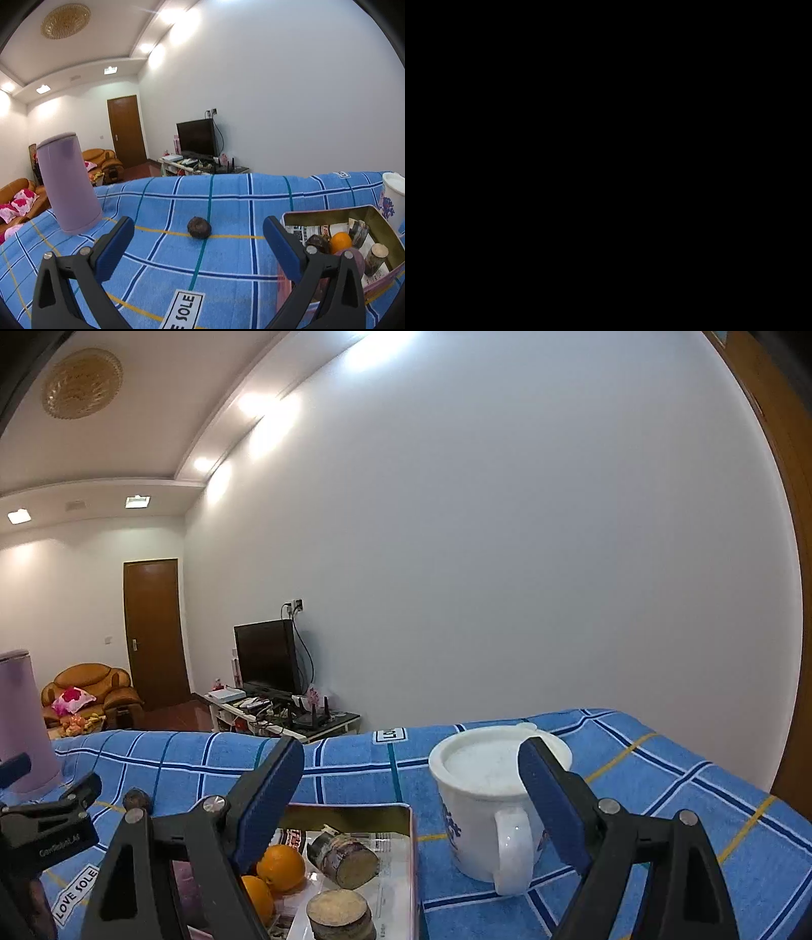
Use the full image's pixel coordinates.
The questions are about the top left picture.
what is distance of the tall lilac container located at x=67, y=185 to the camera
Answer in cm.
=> About 24.8 centimetres
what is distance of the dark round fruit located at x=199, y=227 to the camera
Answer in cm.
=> About 24.4 centimetres
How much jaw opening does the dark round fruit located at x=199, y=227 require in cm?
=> About 4.1 centimetres
